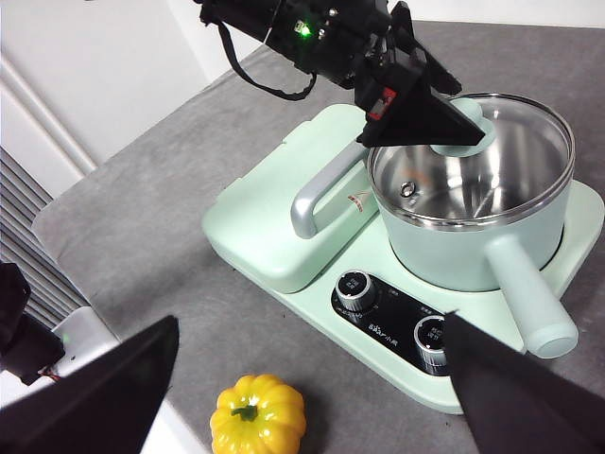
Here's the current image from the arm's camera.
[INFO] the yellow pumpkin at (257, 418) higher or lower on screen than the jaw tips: Lower.
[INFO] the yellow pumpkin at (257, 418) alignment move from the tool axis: 4cm left, 21cm down.
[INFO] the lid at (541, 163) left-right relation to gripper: Right.
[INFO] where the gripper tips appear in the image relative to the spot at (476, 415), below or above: Above.
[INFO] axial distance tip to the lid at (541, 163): 23cm.
